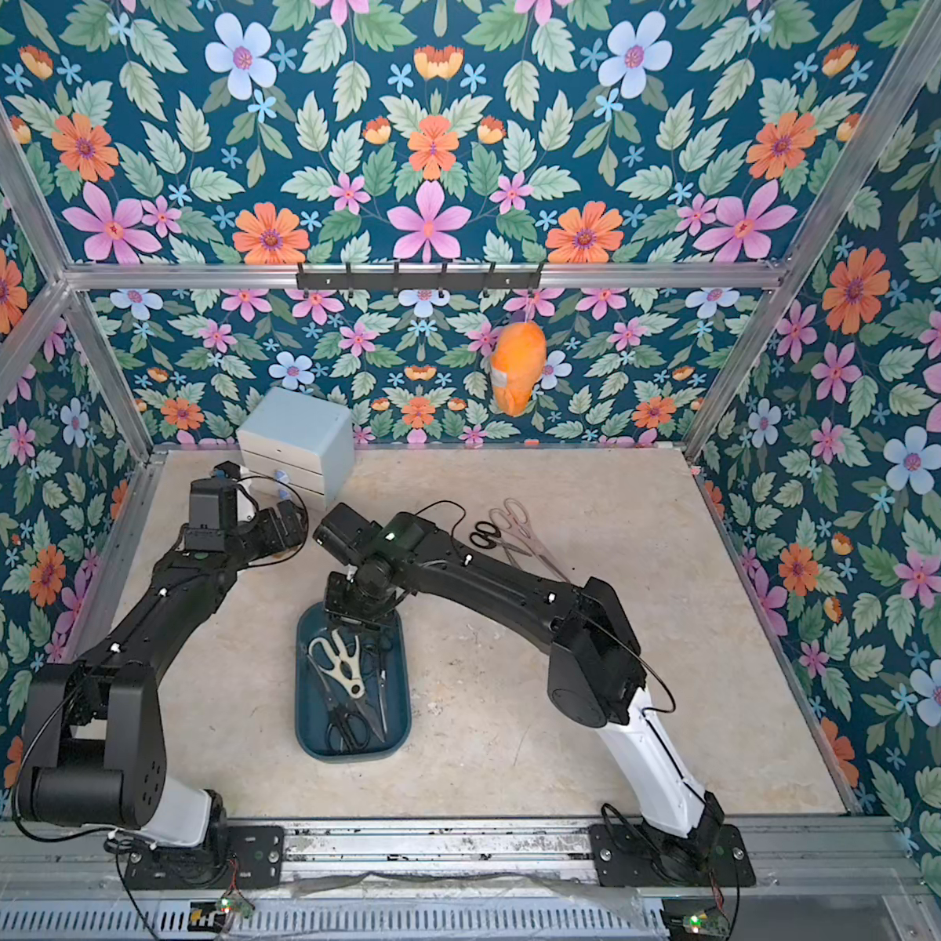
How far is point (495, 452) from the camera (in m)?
1.232
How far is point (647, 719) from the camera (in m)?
0.597
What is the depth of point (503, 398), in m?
1.049
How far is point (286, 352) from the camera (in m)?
1.091
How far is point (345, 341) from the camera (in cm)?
107.1
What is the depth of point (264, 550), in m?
0.811
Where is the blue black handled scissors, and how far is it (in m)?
(339, 732), 0.846 m
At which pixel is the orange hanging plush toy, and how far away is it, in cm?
(518, 368), 98.8 cm
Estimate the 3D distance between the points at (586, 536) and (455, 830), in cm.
56.7
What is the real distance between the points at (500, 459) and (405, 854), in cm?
74.9
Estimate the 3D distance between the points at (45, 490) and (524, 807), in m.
0.884
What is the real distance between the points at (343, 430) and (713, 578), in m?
0.725
